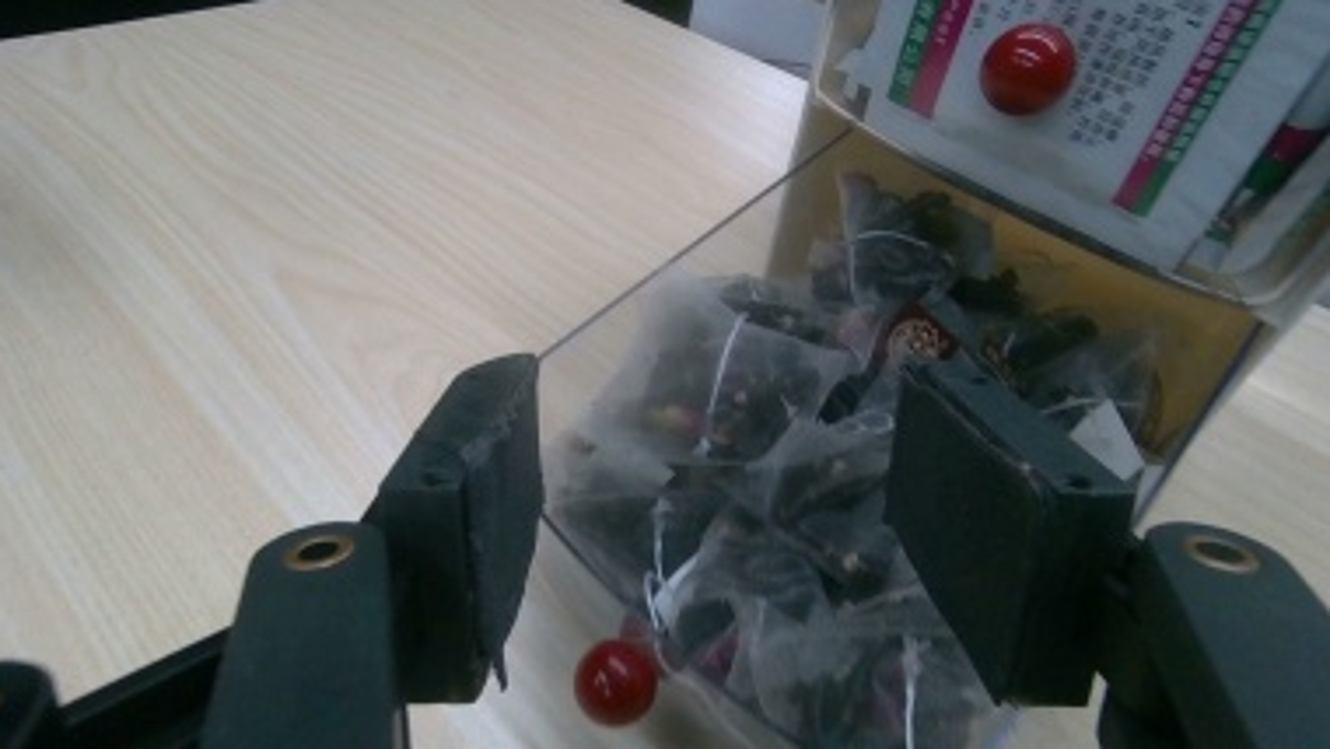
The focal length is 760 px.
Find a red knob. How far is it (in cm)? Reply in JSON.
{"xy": [1027, 75], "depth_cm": 14.6}
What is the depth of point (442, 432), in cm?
8.0
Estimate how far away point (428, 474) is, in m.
0.071
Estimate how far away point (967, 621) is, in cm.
8.2
